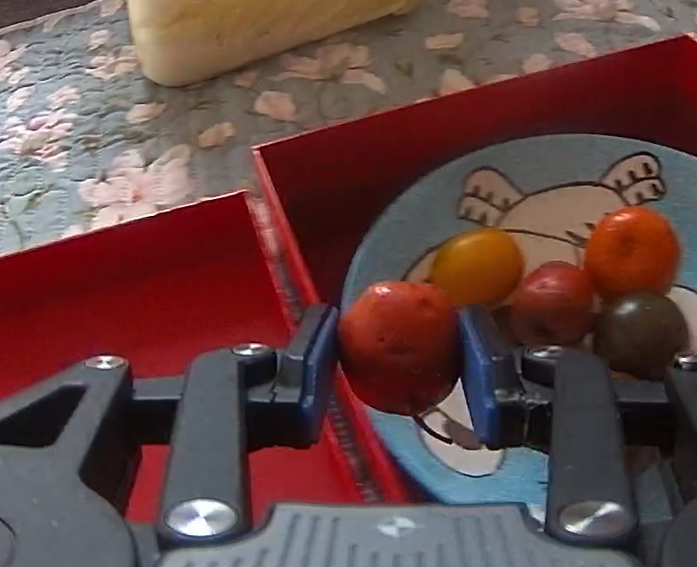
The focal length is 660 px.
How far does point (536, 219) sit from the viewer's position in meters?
0.299

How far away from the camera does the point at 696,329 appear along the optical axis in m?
0.252

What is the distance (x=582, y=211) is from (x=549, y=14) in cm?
20.4

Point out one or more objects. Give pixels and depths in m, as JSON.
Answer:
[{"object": "blue cartoon plate", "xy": [585, 177], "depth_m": 0.300}, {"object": "red fruit", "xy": [399, 355], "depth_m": 0.145}]

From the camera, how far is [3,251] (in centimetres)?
33.0

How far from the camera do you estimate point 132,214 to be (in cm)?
33.9

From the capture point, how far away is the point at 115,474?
86mm

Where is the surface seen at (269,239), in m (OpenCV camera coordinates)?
(-0.035, -0.019, 0.289)

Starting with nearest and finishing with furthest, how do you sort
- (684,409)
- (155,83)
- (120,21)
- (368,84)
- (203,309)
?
(684,409) < (203,309) < (368,84) < (155,83) < (120,21)

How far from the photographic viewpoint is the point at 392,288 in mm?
153

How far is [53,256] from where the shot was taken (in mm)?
283

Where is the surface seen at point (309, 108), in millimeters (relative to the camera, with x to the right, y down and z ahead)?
(-24, -101, 378)

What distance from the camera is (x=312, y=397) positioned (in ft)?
0.379

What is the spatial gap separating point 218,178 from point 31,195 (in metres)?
0.119

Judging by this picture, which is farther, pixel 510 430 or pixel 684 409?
pixel 510 430

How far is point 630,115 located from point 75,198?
12.15 inches

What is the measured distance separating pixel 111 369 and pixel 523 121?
0.249 m

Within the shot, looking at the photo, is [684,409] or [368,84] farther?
[368,84]
